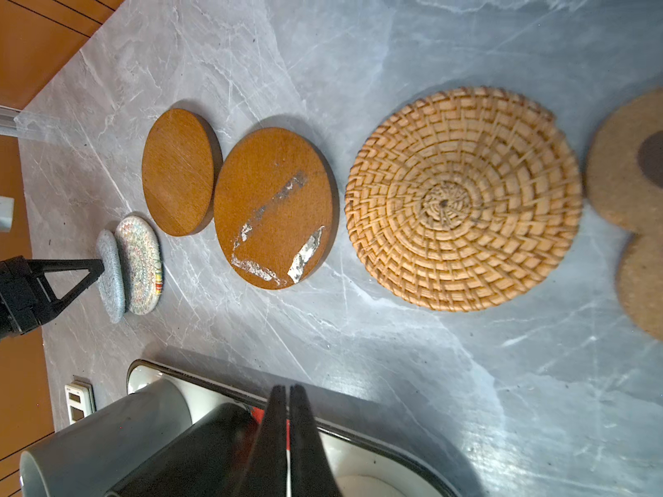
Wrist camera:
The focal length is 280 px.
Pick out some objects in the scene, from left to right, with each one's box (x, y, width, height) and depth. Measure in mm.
gray cup: [20, 379, 171, 118], 217 mm
round wooden coaster: [142, 109, 80, 127], 252 mm
round wooden coaster: [214, 128, 121, 161], 199 mm
round woven rattan trivet: [345, 88, 237, 223], 141 mm

